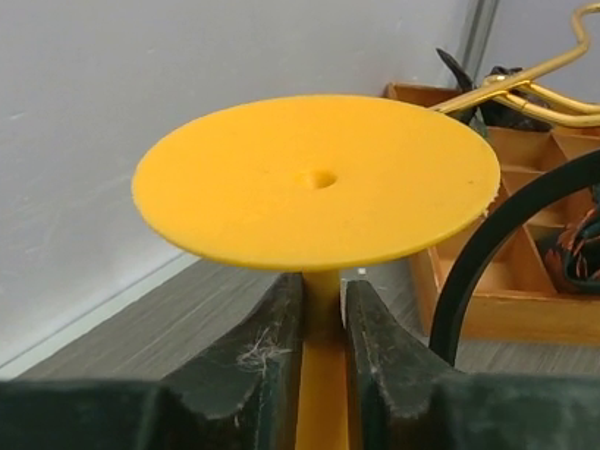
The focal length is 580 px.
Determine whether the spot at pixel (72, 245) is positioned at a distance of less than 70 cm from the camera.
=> yes
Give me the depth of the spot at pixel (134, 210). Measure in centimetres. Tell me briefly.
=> I'd say 43.6 cm.
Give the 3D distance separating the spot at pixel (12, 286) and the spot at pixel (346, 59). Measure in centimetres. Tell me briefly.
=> roughly 36.7 cm
